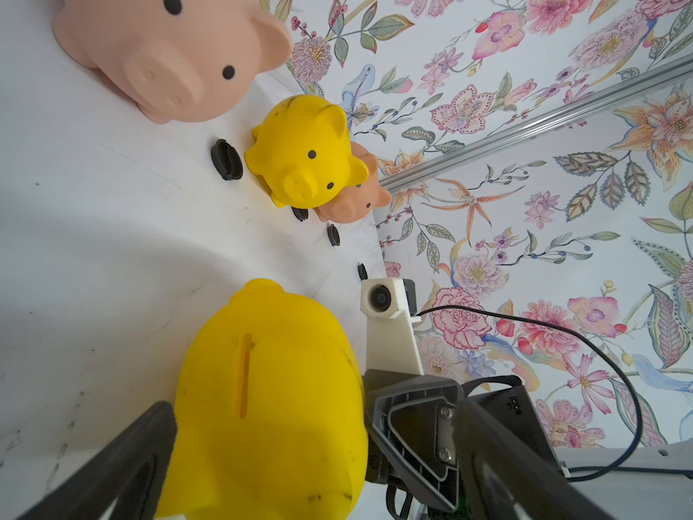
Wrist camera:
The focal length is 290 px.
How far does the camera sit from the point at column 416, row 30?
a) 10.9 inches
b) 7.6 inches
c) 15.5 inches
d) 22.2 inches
d)
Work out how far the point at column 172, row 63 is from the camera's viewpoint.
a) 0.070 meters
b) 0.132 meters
b)
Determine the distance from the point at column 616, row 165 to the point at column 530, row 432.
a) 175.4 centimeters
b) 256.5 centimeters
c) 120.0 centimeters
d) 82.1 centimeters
d)
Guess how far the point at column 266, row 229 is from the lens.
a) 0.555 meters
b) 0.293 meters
b)
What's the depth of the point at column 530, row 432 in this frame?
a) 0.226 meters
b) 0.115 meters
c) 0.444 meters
a)
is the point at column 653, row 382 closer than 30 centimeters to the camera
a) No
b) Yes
a)
